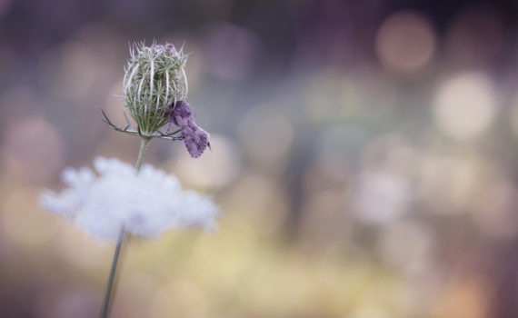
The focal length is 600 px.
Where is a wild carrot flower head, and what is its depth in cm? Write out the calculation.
Pixel: (127, 201)
Edge pixels: (44, 193), (216, 210)
Span in pixels = sqrt((216 - 44)**2 + (210 - 193)**2) = 173 px
Actual span ~ 6.8 cm
Depth = focal length * actual span / span in pixels = 600 * 6.8 / 173 = 23.6 cm
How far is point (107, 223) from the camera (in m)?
0.23
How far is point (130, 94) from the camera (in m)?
0.28
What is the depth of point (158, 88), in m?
0.28
